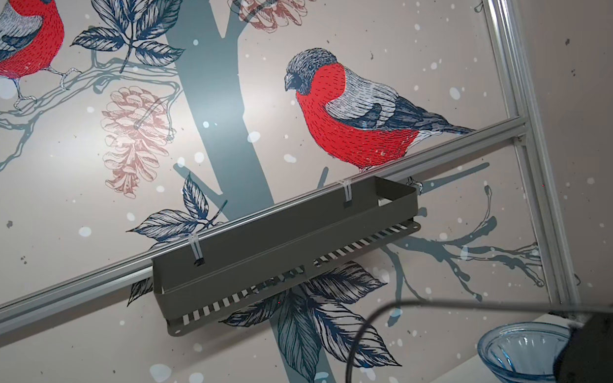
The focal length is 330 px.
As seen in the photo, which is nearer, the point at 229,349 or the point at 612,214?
the point at 229,349

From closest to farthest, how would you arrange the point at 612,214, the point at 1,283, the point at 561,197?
the point at 1,283 < the point at 612,214 < the point at 561,197

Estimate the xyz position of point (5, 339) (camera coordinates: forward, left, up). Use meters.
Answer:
(0.446, 0.450, -0.207)

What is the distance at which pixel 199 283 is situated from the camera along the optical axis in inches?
15.54

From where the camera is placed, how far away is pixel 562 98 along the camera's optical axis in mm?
714

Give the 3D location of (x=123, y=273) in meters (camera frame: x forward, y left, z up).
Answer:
(0.467, 0.274, -0.114)

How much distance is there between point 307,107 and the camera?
651mm

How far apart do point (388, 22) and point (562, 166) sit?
1.506 feet

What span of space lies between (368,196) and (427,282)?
0.24 metres

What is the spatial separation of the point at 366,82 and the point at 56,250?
0.62 meters

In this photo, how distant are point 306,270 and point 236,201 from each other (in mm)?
207

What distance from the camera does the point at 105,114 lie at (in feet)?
1.73

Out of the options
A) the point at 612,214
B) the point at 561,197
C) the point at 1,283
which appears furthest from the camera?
the point at 561,197

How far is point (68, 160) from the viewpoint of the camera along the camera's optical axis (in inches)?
19.71

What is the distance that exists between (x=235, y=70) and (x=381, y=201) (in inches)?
13.57

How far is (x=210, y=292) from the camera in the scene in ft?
1.32

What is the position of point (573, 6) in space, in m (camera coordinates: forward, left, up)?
(0.660, -0.472, 0.304)

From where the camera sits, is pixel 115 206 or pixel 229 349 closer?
pixel 115 206

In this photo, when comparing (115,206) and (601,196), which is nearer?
(115,206)

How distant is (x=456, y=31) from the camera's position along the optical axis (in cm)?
76.3

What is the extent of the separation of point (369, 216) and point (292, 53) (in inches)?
13.42

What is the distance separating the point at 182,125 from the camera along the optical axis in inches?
22.43

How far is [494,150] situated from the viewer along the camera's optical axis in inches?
30.76
